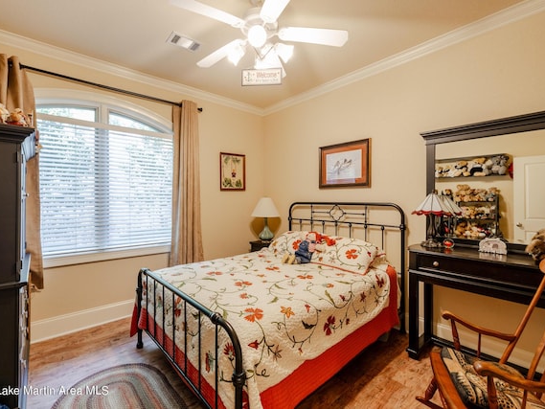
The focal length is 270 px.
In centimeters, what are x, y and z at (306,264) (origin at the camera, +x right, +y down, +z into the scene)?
(33, 59, 262)

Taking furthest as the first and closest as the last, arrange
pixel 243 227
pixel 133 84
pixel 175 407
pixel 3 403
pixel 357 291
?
pixel 243 227 → pixel 133 84 → pixel 357 291 → pixel 175 407 → pixel 3 403

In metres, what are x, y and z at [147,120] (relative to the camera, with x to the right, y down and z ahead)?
(-1.48, -0.99, 3.07)

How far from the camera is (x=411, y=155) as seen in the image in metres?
2.64

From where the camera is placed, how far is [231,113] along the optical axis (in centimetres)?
380

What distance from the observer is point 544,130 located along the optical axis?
6.37 feet

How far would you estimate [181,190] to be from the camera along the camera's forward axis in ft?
10.4

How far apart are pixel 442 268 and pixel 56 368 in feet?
10.1

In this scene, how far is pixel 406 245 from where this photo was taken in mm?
2659

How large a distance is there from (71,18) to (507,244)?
3794mm

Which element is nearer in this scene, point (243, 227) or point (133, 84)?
point (133, 84)

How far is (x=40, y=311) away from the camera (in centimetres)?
243

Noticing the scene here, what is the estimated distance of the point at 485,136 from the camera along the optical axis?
7.14 feet

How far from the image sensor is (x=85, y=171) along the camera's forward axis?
2.67 m

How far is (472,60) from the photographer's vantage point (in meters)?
2.28

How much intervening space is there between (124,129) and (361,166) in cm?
267

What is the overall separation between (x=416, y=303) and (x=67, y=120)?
361 centimetres

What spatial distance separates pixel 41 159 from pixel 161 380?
7.37 ft

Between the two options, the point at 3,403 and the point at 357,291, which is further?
the point at 357,291

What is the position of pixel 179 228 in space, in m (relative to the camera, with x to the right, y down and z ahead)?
(-1.12, 0.29, 3.16)

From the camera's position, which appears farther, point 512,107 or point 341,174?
point 341,174

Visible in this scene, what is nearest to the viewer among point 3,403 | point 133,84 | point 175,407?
point 3,403

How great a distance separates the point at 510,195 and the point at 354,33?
5.85 feet
